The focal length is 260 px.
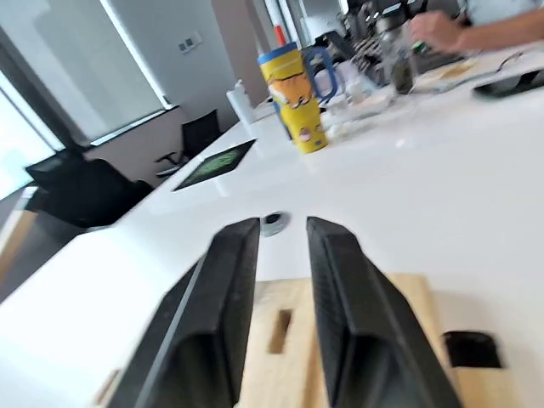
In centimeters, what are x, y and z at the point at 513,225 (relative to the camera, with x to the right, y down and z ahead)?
(19.1, 0.8, 20.7)

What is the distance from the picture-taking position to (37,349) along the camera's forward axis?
378 mm

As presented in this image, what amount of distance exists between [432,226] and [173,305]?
249 mm

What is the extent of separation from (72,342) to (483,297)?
1.542 feet

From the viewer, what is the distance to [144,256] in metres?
0.486

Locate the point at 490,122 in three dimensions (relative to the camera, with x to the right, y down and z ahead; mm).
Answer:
(289, -127, 349)

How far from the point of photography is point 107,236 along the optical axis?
0.703m

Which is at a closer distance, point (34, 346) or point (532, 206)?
point (532, 206)

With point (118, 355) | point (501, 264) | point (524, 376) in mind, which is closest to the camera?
point (524, 376)

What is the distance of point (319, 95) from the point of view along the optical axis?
0.530 meters

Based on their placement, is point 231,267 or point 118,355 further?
point 118,355

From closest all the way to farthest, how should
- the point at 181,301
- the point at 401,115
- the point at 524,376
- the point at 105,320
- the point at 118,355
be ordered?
1. the point at 181,301
2. the point at 524,376
3. the point at 118,355
4. the point at 105,320
5. the point at 401,115

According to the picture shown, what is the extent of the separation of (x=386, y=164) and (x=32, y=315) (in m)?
0.690

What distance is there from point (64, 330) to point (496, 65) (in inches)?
36.27

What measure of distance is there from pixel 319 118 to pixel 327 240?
1.689 feet

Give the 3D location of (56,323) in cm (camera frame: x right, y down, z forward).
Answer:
(-36.0, 17.5, 42.0)

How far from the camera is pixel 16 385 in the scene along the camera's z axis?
0.329m

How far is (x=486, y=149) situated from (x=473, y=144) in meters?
0.021

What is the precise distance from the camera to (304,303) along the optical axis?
0.661ft

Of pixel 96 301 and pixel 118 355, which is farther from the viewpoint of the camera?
pixel 96 301

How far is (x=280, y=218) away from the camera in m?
0.372

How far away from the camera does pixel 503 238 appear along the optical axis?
0.202 metres

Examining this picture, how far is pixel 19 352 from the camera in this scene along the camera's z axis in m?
0.398
